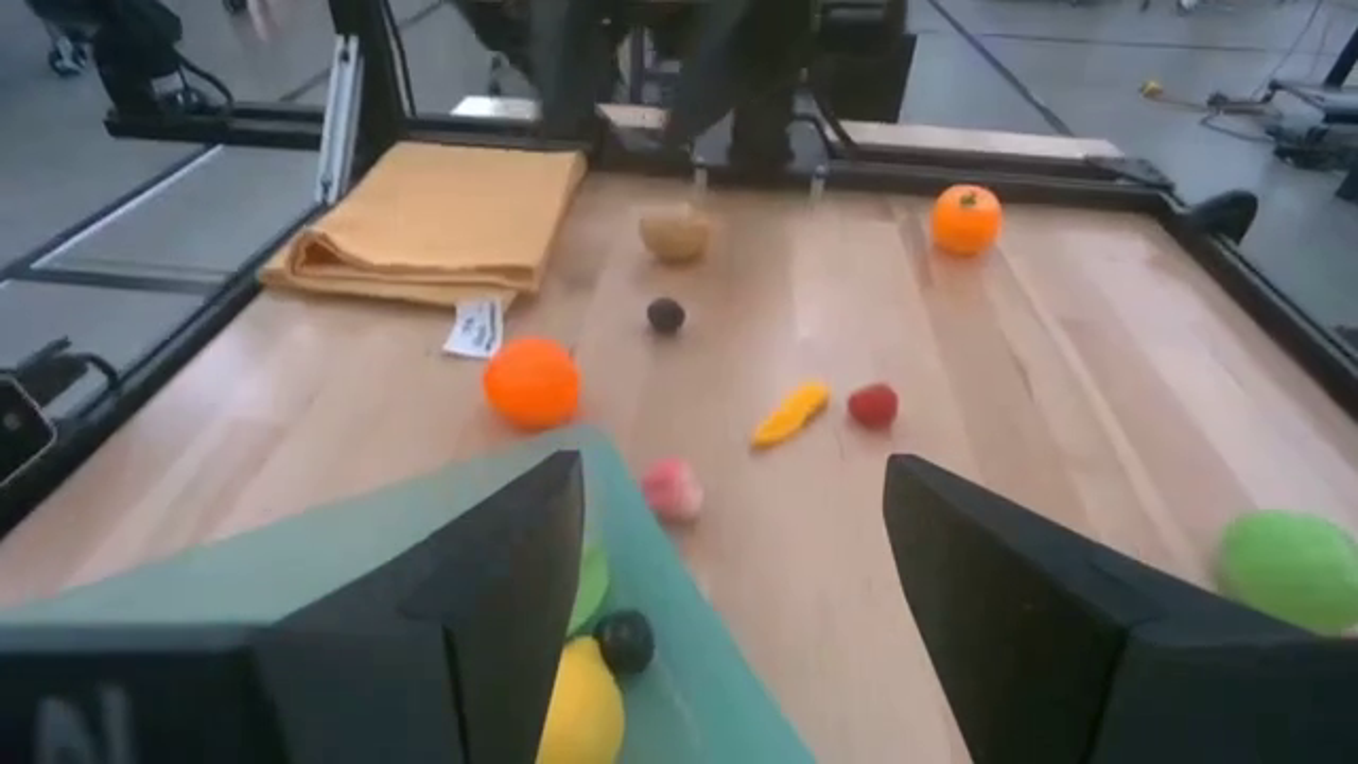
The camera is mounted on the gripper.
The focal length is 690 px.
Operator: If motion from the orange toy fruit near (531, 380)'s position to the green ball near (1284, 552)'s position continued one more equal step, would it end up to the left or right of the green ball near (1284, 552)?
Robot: right
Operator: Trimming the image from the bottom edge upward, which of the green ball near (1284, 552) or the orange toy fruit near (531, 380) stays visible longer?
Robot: the orange toy fruit
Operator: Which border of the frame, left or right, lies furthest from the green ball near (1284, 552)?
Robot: left
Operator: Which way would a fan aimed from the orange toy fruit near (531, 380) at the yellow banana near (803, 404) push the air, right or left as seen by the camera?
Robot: right
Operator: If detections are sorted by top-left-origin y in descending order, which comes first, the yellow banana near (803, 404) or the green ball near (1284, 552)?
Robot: the green ball
